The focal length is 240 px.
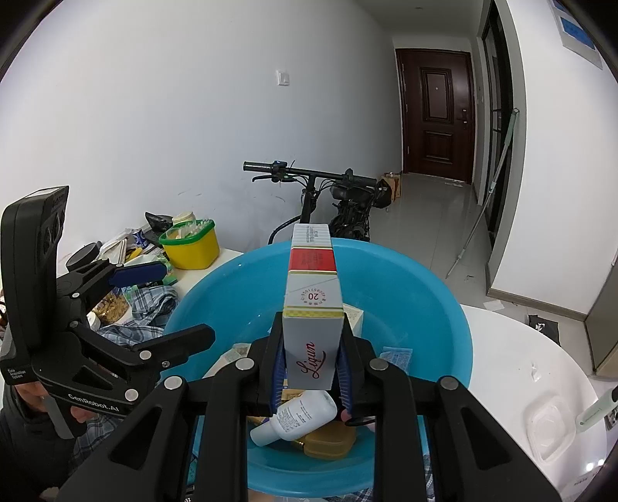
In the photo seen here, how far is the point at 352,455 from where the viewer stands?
15.7 centimetres

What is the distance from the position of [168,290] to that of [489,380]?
573 mm

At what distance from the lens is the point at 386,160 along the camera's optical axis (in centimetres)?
281.3

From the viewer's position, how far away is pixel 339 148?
1711mm

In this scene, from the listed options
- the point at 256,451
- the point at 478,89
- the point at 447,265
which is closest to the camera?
the point at 256,451

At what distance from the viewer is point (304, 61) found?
109.4 cm

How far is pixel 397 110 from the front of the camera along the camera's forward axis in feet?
9.64

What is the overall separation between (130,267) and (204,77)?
91.8 cm

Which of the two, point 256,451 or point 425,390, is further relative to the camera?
point 256,451

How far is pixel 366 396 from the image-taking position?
2.57 inches

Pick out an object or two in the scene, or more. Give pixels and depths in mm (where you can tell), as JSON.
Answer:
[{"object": "long white-and-red cigarette carton", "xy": [311, 309], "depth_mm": 85}, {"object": "basin", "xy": [424, 309], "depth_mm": 264}, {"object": "clear lid", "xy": [547, 421]}, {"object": "plaid cloth", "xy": [147, 305], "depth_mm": 384}]

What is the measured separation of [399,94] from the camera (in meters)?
2.92

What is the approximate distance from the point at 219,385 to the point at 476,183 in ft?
12.16

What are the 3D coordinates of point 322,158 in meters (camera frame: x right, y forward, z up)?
(0.099, 1.548, 0.694)

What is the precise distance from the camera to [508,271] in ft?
3.50

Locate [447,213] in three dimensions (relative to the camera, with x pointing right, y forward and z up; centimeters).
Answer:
(157.7, 231.5, 50.4)

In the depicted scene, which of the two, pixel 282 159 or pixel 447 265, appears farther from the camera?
pixel 447 265

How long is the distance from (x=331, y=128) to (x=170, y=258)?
4.872ft
